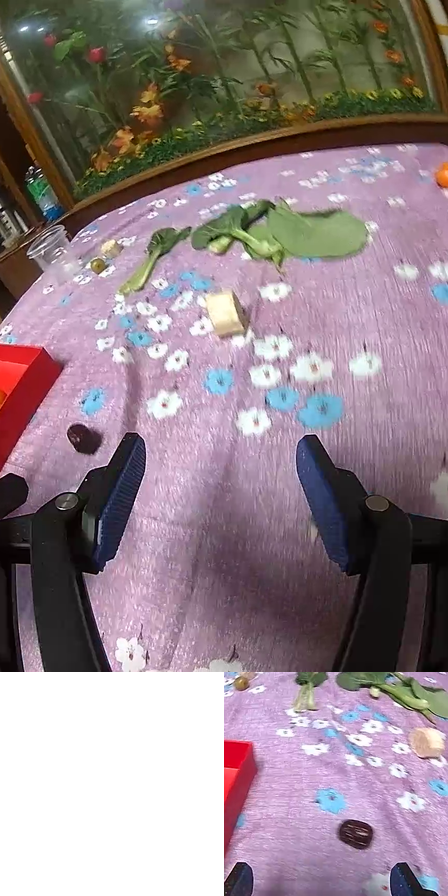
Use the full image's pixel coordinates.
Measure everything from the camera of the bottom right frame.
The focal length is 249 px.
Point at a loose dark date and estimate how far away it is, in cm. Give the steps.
Location: (355, 834)
Opposite edges: (338, 828), (372, 839)
Apparent size = √((372 − 338)² + (839 − 828)²) = 36 px
True size ≈ 2.6 cm
Depth = focal length × true size / apparent size = 249 × 2.6 / 36 = 18.0 cm
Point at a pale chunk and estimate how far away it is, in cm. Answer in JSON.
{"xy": [427, 741], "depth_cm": 23.5}
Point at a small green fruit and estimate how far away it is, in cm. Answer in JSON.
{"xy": [241, 682], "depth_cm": 34.5}
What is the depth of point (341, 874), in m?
0.17
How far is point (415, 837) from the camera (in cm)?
18.9
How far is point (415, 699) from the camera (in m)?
0.31
